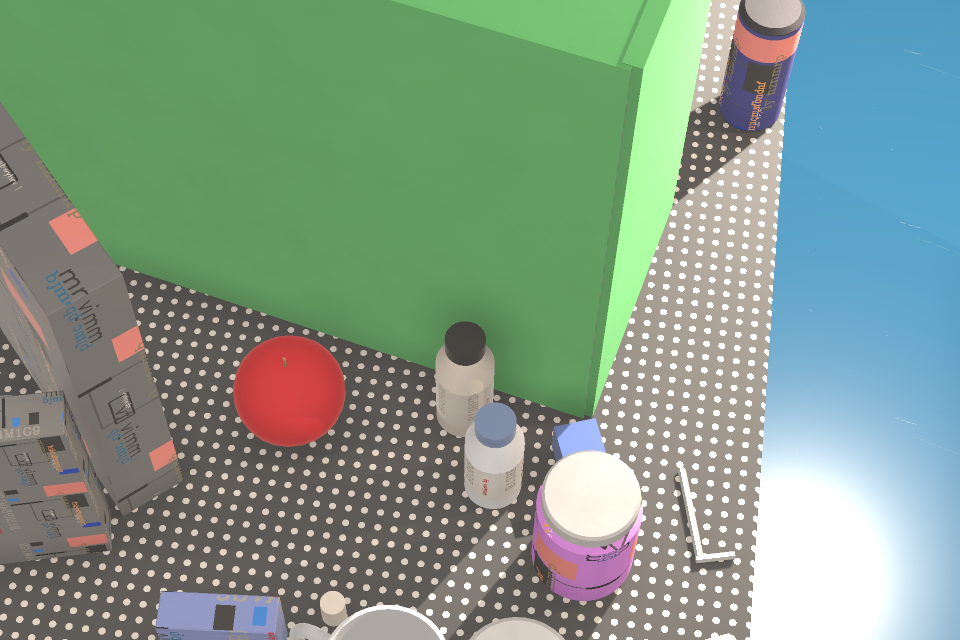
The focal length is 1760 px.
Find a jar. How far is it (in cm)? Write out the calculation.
Location: (586, 525)
Edge pixels: (535, 517), (637, 534)
Span in pixels = √((637 - 535)² + (534 - 517)²) = 103 px
True span ≈ 7.1 cm
Distance = focal length · true span / span in pixels = 1760 · 7.1 / 103 = 121.3 cm
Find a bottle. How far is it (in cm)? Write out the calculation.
Location: (494, 457)
Edge pixels: (465, 454), (523, 457)
Span in pixels = √((523 - 465)² + (457 - 454)²) = 58 px
True span ≈ 4.2 cm
Distance = focal length · true span / span in pixels = 1760 · 4.2 / 58 = 127.4 cm
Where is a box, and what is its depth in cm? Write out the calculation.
Location: (219, 617)
Edge pixels: (157, 615), (283, 615)
Span in pixels = 283 - 157 = 126 px
True span ≈ 8.6 cm
Distance = focal length · true span / span in pixels = 1760 · 8.6 / 126 = 120.1 cm
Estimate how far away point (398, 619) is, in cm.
118.4
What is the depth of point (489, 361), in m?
1.292
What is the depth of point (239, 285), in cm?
138.7
